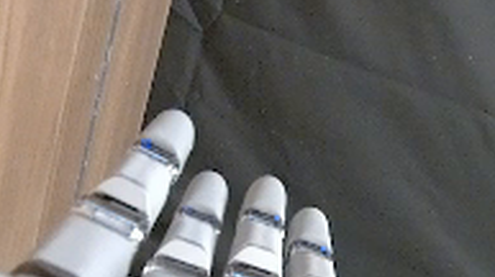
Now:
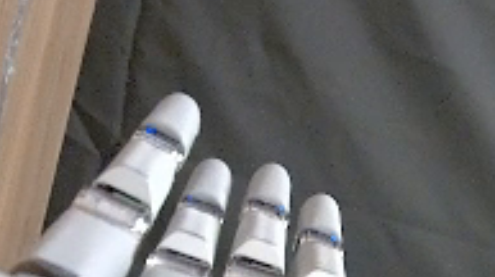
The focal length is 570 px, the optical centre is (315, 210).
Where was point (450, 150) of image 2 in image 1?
out of view
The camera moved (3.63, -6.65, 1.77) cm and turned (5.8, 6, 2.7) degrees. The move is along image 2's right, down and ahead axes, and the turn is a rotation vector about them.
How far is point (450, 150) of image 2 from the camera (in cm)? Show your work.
Same point in image 1: out of view, so can't triangulate
Estimated depth: about 80.4 cm
